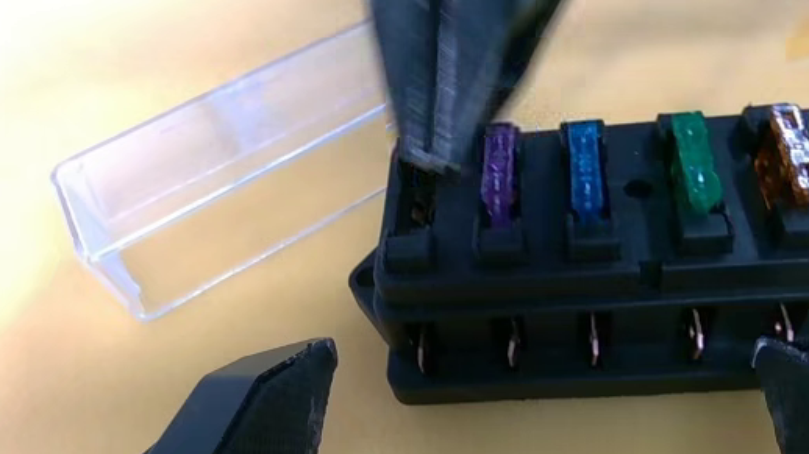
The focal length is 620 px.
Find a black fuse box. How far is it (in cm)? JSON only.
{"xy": [650, 297], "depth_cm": 10.3}
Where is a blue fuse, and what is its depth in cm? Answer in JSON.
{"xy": [588, 198], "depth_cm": 10.2}
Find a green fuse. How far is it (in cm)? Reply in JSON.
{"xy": [695, 180], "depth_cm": 9.8}
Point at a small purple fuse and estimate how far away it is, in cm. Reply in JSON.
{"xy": [497, 191], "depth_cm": 10.6}
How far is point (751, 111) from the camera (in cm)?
11.0
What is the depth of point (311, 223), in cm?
15.2
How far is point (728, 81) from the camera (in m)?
0.161
